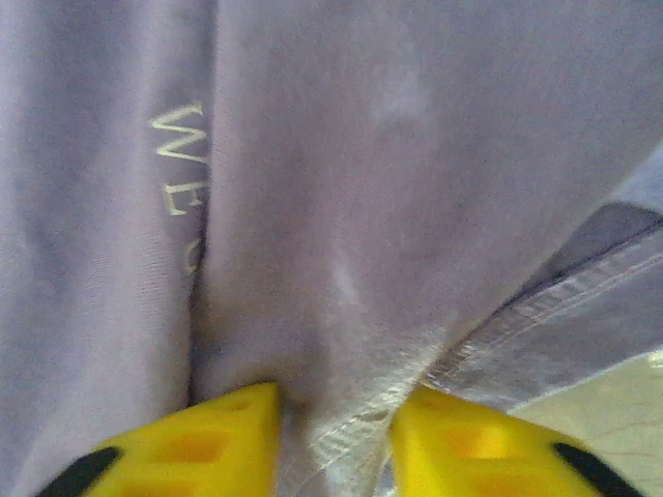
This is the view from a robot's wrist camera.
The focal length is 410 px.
(1) Pixel (x=591, y=124) from pixel (x=246, y=92), distance? Measure in cm.
Solution: Somewhere around 6.4 cm.
(2) Pixel (x=320, y=263) from pixel (x=635, y=23), distance? Measure in cm.
Solution: Somewhere around 7.0 cm.
(3) Pixel (x=111, y=385) from pixel (x=368, y=134), distance? Measure in cm.
Solution: Somewhere around 9.1 cm.
(4) Pixel (x=421, y=244) is how far from the camera? Measure in cm.
Solution: The camera is 8.0 cm from pixel (x=421, y=244).
(5) Which has more distance from the camera: pixel (x=591, y=124) or pixel (x=111, y=385)?
Solution: Pixel (x=111, y=385) is further.
(6) Camera distance of pixel (x=246, y=92)? Measure in cm.
Solution: Estimated at 7.9 cm.
(7) Please report the distance between the lens and pixel (x=635, y=23). Measure in cm.
Solution: The camera is 6.7 cm from pixel (x=635, y=23).
